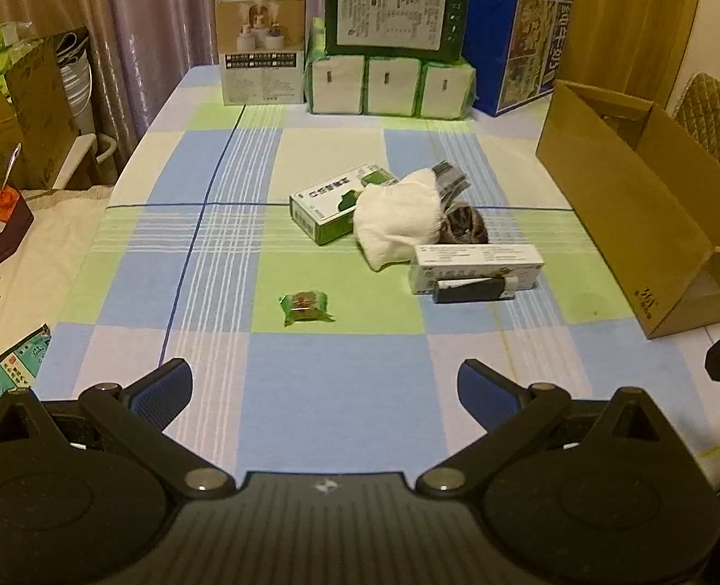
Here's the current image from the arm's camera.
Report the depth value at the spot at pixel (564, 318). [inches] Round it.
Looking through the camera, the spot at pixel (564, 318) is about 14 in away.
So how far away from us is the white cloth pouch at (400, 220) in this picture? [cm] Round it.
The z-distance from the camera to the white cloth pouch at (400, 220) is 37 cm.
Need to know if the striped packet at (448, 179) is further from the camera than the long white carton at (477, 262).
yep
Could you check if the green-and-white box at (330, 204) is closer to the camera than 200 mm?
nope
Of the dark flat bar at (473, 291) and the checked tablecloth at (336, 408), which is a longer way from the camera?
Looking at the dark flat bar at (473, 291) and the checked tablecloth at (336, 408), the one further back is the dark flat bar.
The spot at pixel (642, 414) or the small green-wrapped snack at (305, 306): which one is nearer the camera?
Of the spot at pixel (642, 414) and the small green-wrapped snack at (305, 306), the lower depth value goes to the spot at pixel (642, 414).
